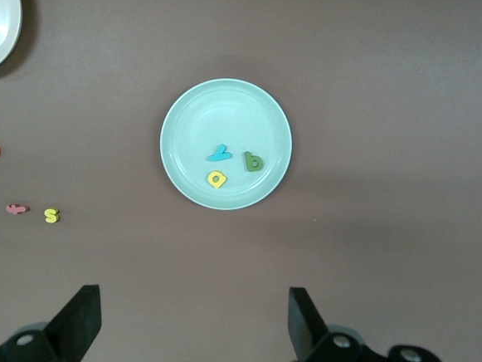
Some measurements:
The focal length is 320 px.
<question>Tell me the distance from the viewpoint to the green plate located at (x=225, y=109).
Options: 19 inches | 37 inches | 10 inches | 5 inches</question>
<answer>19 inches</answer>
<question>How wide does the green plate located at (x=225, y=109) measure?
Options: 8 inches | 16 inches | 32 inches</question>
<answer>8 inches</answer>
